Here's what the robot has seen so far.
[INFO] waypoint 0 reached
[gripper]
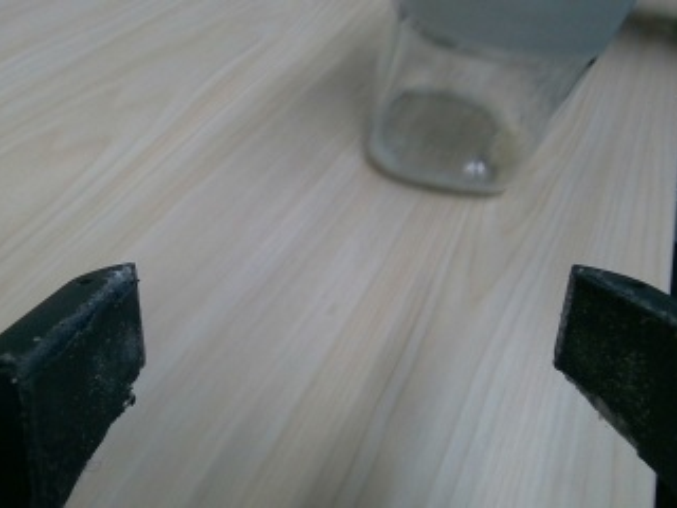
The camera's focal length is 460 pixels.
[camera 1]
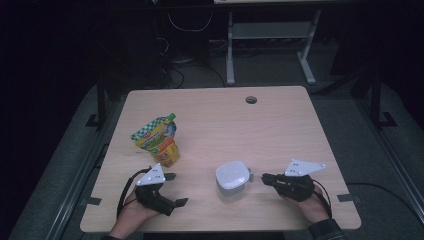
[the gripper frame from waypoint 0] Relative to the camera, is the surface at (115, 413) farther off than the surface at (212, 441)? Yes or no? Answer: No.
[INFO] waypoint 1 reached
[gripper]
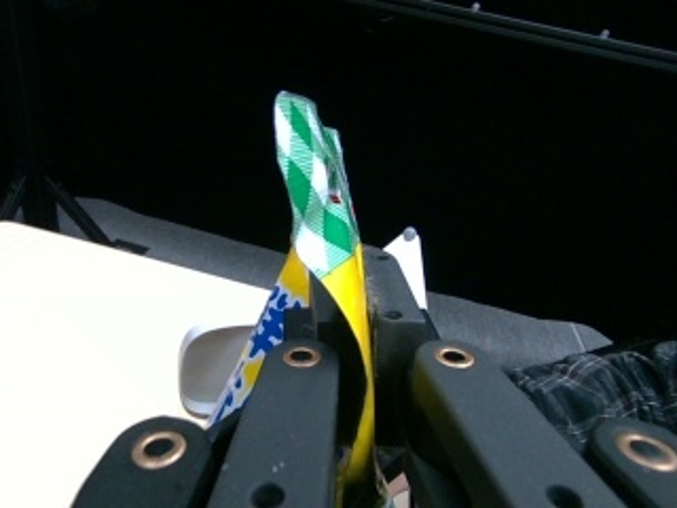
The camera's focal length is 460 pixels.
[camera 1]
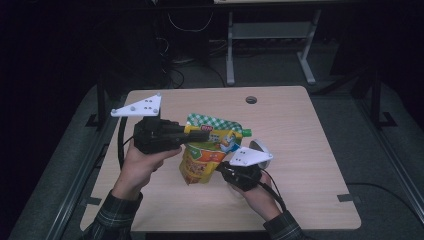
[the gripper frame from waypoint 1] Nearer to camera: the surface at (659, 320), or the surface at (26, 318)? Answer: Of the surface at (659, 320) and the surface at (26, 318), the one in front from the camera's view is the surface at (26, 318).
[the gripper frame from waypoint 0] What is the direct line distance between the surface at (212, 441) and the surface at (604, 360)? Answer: Measured point to point, the surface at (212, 441) and the surface at (604, 360) are 103 millimeters apart.
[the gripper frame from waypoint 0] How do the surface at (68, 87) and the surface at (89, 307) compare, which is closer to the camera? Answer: Weighing the surface at (68, 87) against the surface at (89, 307) for camera distance, the nearer is the surface at (89, 307).
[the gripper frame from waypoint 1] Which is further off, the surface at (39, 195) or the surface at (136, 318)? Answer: Of the surface at (39, 195) and the surface at (136, 318), the camera is farther from the surface at (39, 195).
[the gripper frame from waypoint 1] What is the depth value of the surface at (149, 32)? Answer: The estimated depth of the surface at (149, 32) from the camera is 1285 millimeters.
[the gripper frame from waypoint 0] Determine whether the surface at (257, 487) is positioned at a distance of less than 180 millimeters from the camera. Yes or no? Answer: Yes.
